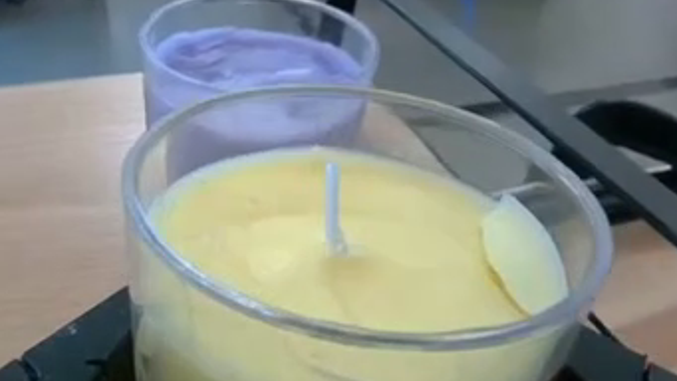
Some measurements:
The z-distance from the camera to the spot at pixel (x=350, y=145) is 10.6 centimetres.
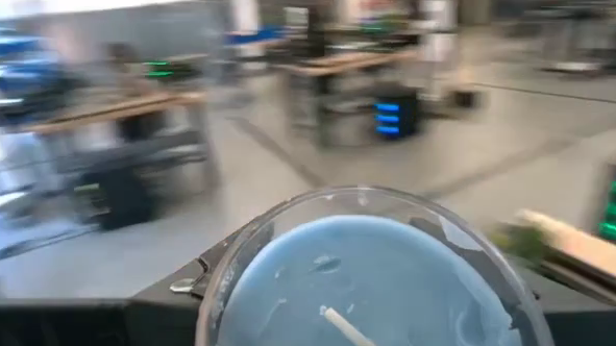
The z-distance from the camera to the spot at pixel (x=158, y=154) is 299.3 centimetres.
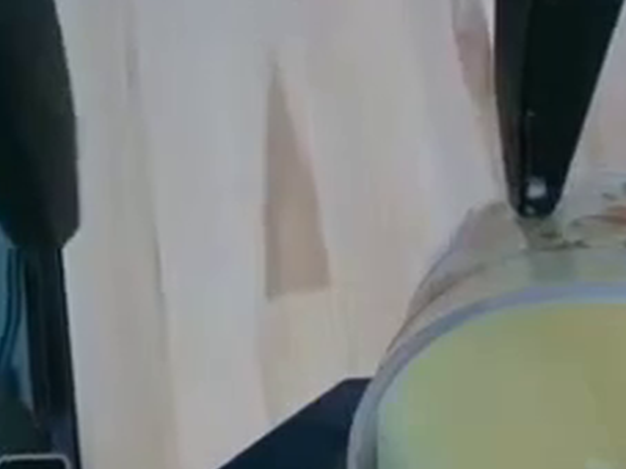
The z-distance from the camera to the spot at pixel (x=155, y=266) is 45.6 centimetres.
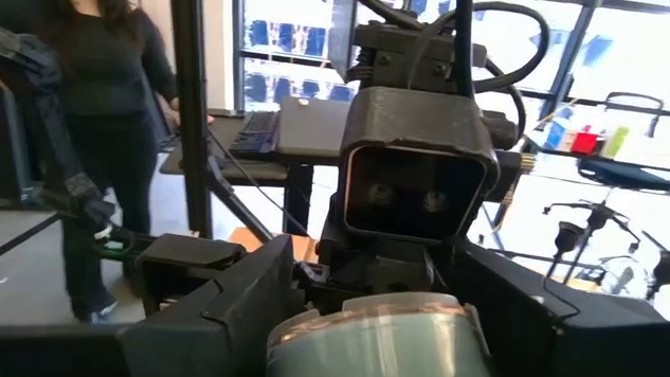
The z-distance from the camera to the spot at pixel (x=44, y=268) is 168.9 centimetres.
